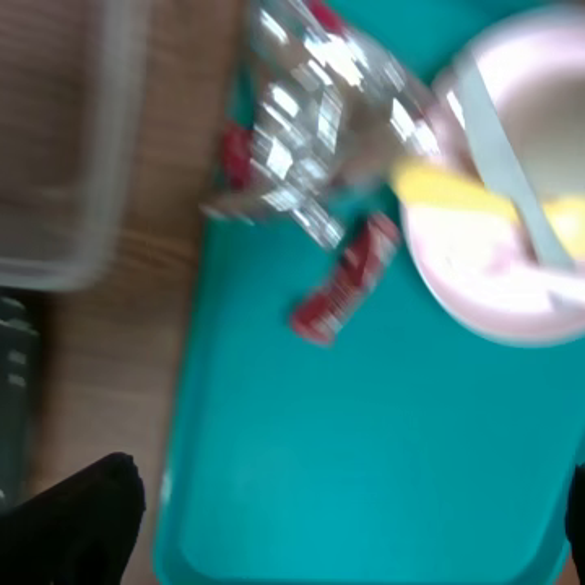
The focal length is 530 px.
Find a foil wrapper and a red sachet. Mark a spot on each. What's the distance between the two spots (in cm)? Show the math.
Foil wrapper: at (306, 112), depth: about 24.8 cm
Red sachet: at (346, 285), depth: about 30.0 cm
Difference across the image: about 8.2 cm
Depth difference = 30.0 - 24.8 = 5.2 cm
Straight-line distance = sqrt(difference across the image^2 + depth difference^2) = sqrt(8.2^2 + 5.2^2) = 9.7 cm
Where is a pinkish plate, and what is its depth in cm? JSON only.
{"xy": [548, 186], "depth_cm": 28.6}
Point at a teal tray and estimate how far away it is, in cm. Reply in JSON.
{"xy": [387, 424], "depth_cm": 35.2}
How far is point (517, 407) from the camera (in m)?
0.37
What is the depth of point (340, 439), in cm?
34.8
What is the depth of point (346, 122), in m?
0.26
